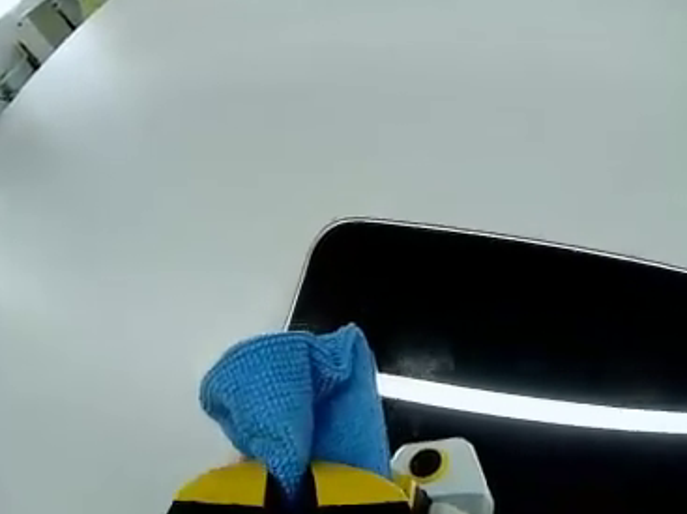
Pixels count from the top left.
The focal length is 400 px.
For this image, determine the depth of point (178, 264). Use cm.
18.2 cm, roughly.
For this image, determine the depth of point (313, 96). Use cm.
22.5 cm, roughly.
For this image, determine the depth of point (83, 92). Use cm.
34.7 cm, roughly.
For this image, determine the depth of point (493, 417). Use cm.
11.7 cm, roughly.
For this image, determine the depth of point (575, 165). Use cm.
16.4 cm, roughly.
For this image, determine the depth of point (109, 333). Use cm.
17.0 cm, roughly.
